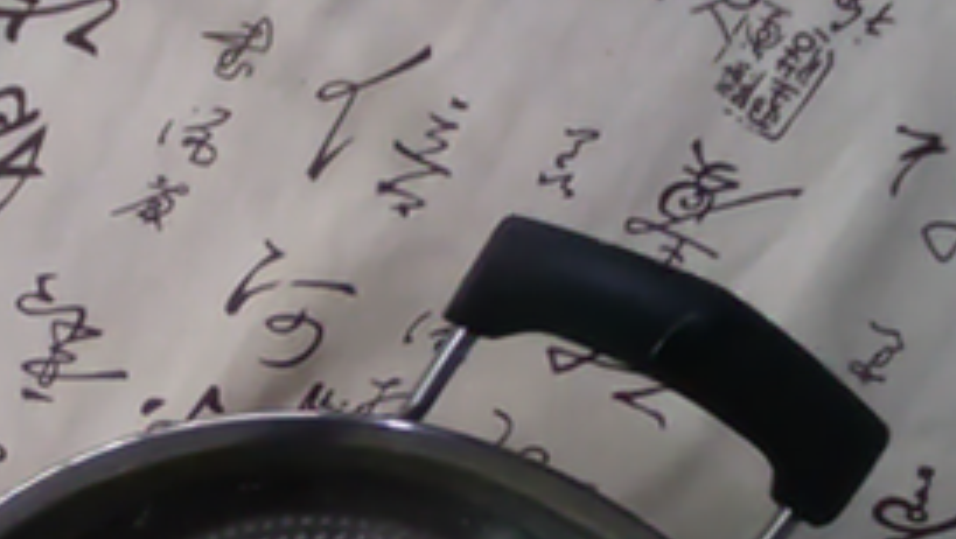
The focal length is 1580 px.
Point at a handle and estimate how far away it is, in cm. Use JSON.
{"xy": [555, 285], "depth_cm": 35.8}
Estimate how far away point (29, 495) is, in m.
0.390
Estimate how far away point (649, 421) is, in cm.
47.0
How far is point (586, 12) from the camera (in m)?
0.450
